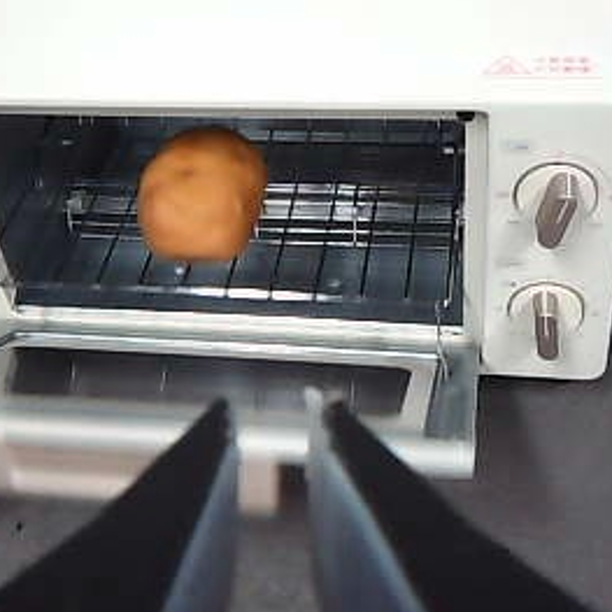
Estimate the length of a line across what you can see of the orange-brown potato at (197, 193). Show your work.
Actual size ≈ 6.3 cm
Opposite edges: (140, 193), (264, 193)
Size in pixels = 264 - 140 = 124 px
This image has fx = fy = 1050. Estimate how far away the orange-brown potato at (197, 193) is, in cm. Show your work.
Depth = focal length × actual size / size in pixels = 1050 × 6.3 / 124 = 53.3 cm
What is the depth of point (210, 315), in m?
0.579
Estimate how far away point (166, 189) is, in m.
0.523
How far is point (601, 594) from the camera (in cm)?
49.8
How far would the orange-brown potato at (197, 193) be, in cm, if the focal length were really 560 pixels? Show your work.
Depth = focal length × actual size / size in pixels = 560 × 6.3 / 124 = 28.5 cm
